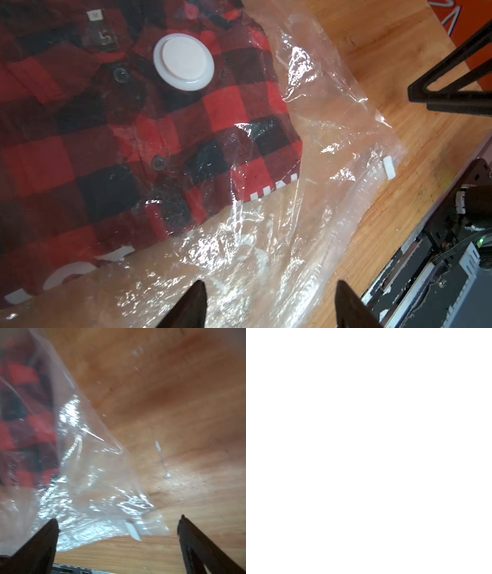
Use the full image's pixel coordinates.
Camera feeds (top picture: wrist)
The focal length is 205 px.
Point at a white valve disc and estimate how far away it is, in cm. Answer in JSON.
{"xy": [184, 63], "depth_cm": 18.3}
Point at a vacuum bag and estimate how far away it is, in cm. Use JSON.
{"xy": [258, 226], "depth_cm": 23.5}
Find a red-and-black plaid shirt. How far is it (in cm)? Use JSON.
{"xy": [67, 140], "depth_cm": 15.9}
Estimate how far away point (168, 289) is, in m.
0.199
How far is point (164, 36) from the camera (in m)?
0.186
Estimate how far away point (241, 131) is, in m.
0.199
